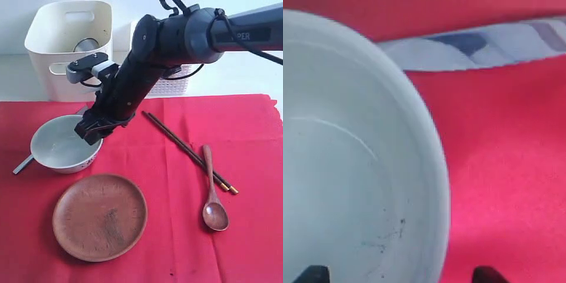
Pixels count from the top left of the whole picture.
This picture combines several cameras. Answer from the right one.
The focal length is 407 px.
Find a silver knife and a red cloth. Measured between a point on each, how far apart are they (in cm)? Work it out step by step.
Silver knife: pixel (499, 45), depth ≈ 16.4 cm
Red cloth: pixel (549, 165), depth ≈ 15.5 cm
Difference across the image ≈ 5.1 cm
Depth difference = 16.4 - 15.5 = 0.9 cm
Straight-line distance = √(difference across the image² + depth difference²) = √(5.1² + 0.9²) = 5.2 cm
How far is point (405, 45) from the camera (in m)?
0.17
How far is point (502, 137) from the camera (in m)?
0.16
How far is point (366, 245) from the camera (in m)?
0.16
